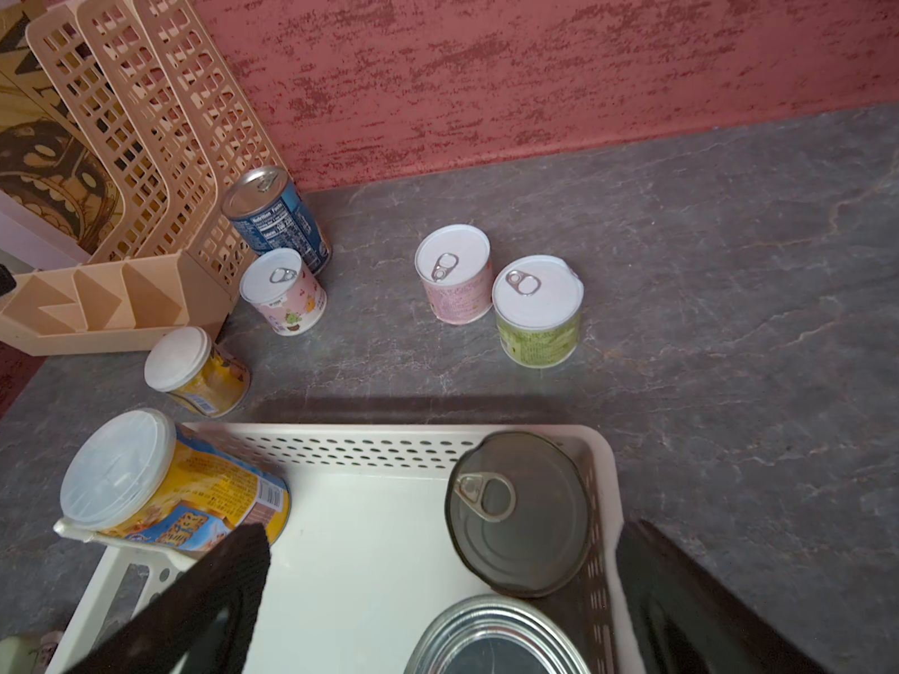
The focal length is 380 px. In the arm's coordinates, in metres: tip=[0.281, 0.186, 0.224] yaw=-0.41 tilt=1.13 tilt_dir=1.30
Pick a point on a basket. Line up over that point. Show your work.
Basket: at (366, 574)
Where the gripper would land: (499, 588)
Offset right in the picture ≈ -0.115 m
Offset up in the picture ≈ 0.016 m
Picture right, in the arm's axes = (cos(yaw), sin(yaw)) = (cos(-0.41), sin(-0.41)) = (0.917, -0.399)
Picture up, in the arm's axes = (-sin(yaw), cos(yaw)) = (0.399, 0.917)
Move = offset right * picture right + offset up * picture up = -0.115 * (0.917, -0.399) + 0.016 * (0.399, 0.917) = (-0.099, 0.061) m
New position = tip + move = (0.281, 0.186) + (-0.099, 0.061) = (0.182, 0.247) m
Length of the move = sqrt((-0.099)^2 + 0.061^2) = 0.116 m
Lined up to begin with (within 0.02 m)? 0.116 >= 0.02, so no
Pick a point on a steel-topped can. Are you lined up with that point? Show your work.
Steel-topped can: at (265, 209)
Where the gripper would land: (499, 588)
Offset right in the picture ≈ -0.225 m
Offset up in the picture ≈ 0.326 m
Picture right, in the arm's axes = (cos(yaw), sin(yaw)) = (cos(-0.41), sin(-0.41)) = (0.917, -0.399)
Picture up, in the arm's axes = (-sin(yaw), cos(yaw)) = (0.399, 0.917)
Move = offset right * picture right + offset up * picture up = -0.225 * (0.917, -0.399) + 0.326 * (0.399, 0.917) = (-0.076, 0.389) m
New position = tip + move = (0.281, 0.186) + (-0.076, 0.389) = (0.205, 0.575) m
Length of the move = sqrt((-0.076)^2 + 0.389^2) = 0.396 m
Lined up (within 0.02 m)? 0.396 >= 0.02, so no
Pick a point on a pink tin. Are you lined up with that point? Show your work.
Pink tin: at (452, 263)
Where the gripper would land: (499, 588)
Offset right in the picture ≈ -0.029 m
Offset up in the picture ≈ 0.252 m
Picture right, in the arm's axes = (cos(yaw), sin(yaw)) = (cos(-0.41), sin(-0.41)) = (0.917, -0.399)
Picture up, in the arm's axes = (-sin(yaw), cos(yaw)) = (0.399, 0.917)
Move = offset right * picture right + offset up * picture up = -0.029 * (0.917, -0.399) + 0.252 * (0.399, 0.917) = (0.074, 0.243) m
New position = tip + move = (0.281, 0.186) + (0.074, 0.243) = (0.355, 0.429) m
Length of the move = sqrt(0.074^2 + 0.243^2) = 0.254 m
Lined up (within 0.02 m)? 0.254 >= 0.02, so no
